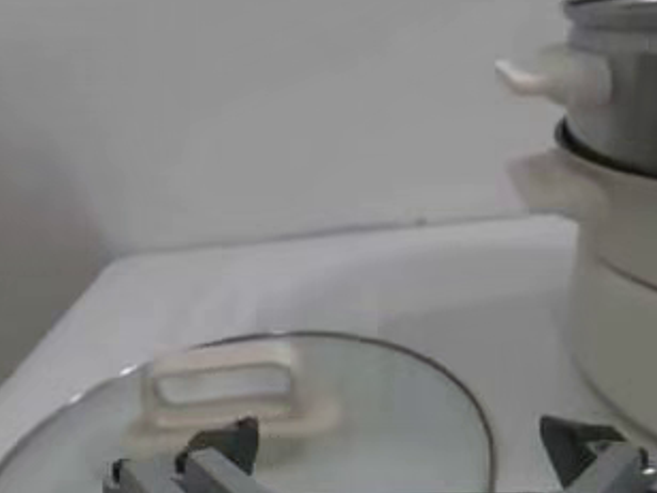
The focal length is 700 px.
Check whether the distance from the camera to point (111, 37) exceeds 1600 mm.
no
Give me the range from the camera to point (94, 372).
51.4 cm
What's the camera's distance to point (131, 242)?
74.7 cm
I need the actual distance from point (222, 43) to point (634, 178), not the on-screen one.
45.9 cm
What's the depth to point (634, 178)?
31.3 cm
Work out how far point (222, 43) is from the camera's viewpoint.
67.2 cm
